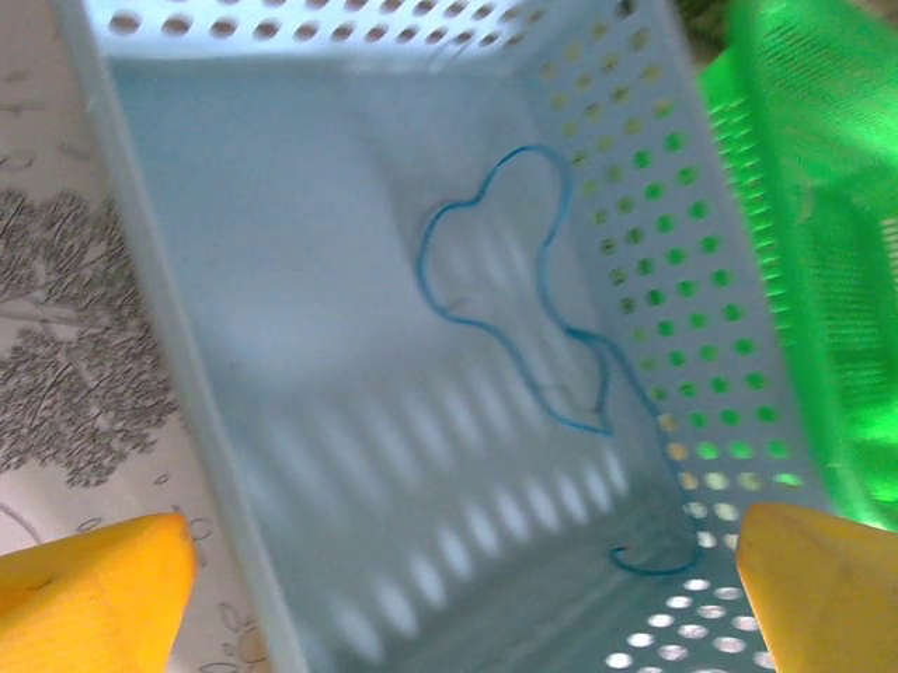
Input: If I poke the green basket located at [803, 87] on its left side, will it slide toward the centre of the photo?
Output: no
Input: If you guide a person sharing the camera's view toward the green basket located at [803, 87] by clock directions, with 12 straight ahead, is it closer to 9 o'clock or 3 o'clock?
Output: 3 o'clock
